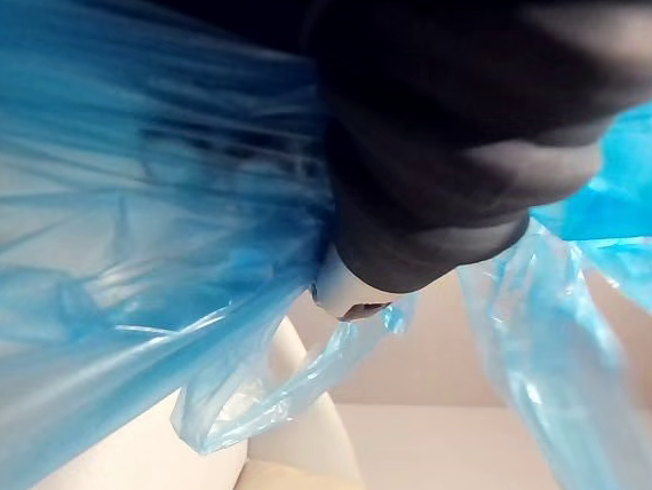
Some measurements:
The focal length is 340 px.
Let me know the depth of pixel <300, 134>. (Unit: centimetres) Answer: 9.9 centimetres
Let me know the depth of pixel <21, 168>. (Unit: centimetres) Answer: 10.1 centimetres
Let me know the depth of pixel <2, 307>. (Unit: centimetres) Answer: 10.6 centimetres
Let me know the depth of pixel <53, 237>. (Unit: centimetres) Answer: 10.8 centimetres
Let me know the depth of pixel <18, 219>. (Unit: centimetres) Answer: 10.5 centimetres
